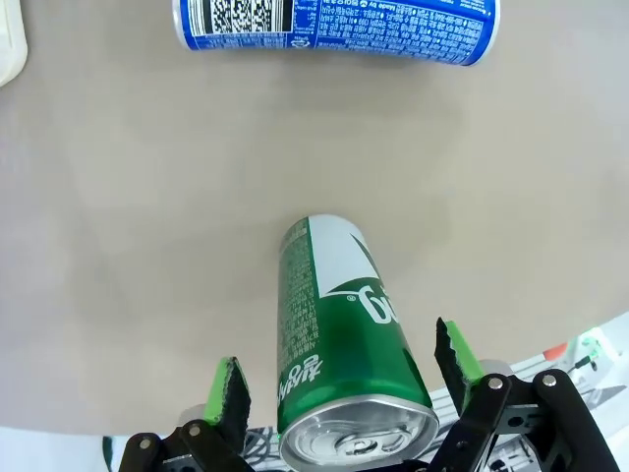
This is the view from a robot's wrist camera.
Query: How far is the spot at pixel (459, 389) from me, looking through this camera? I need it in inches.
Result: 4.0 in
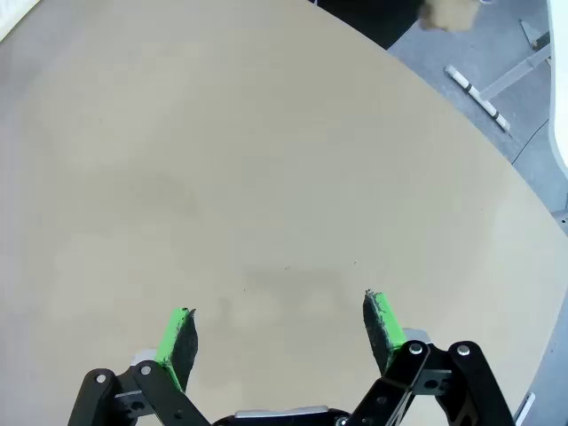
Query: How far is the spot at pixel (365, 211) from me, looking through this camera? I need it in inches.
Result: 10.0 in
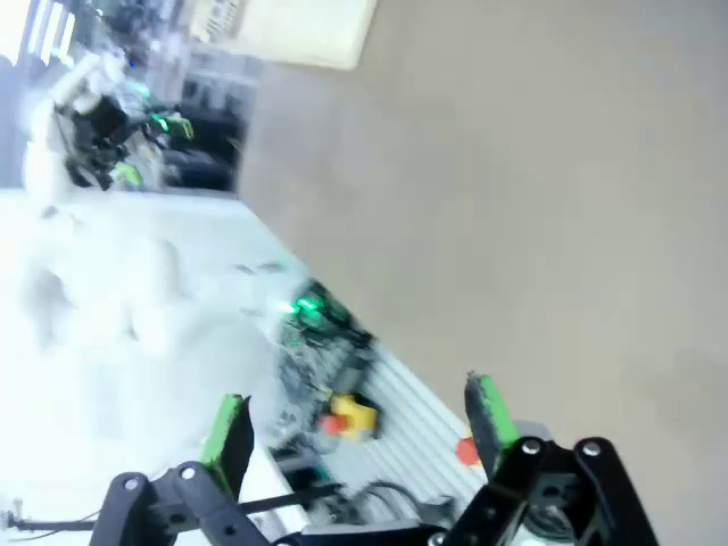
Query: How far is the spot at pixel (441, 146) from me, looking through this camera? I need it in inches.
Result: 13.6 in
